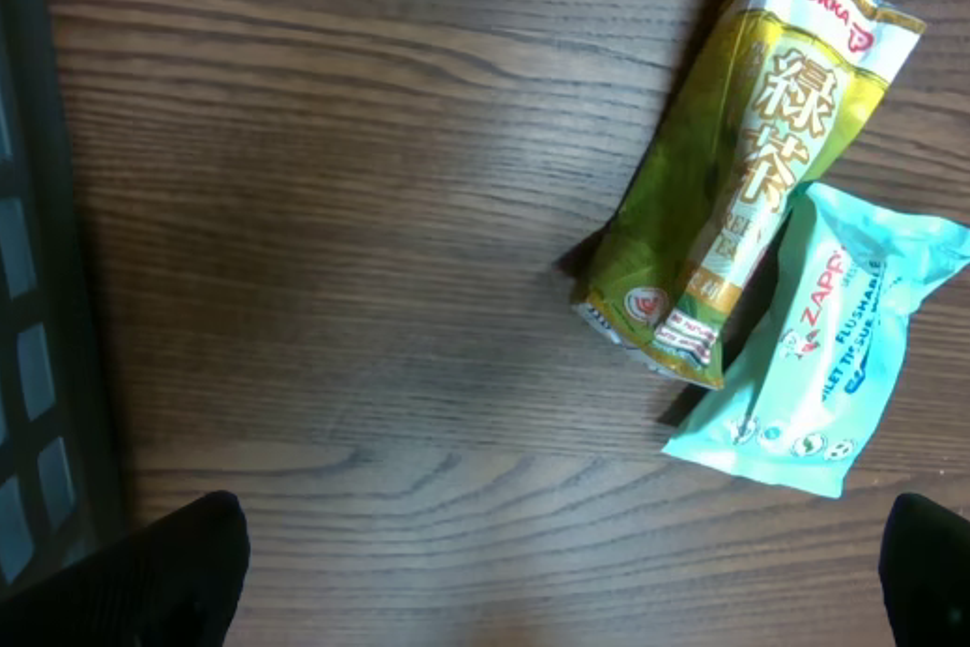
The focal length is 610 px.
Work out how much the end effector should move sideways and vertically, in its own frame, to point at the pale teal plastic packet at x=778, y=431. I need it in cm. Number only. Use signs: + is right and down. [8.7, 7.1]
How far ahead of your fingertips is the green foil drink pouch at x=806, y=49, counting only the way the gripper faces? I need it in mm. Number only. 117
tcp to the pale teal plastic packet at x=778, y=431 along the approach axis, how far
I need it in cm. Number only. 11.8
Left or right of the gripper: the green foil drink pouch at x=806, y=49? right
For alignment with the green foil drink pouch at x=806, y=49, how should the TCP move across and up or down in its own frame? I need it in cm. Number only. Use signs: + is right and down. [7.3, -6.4]
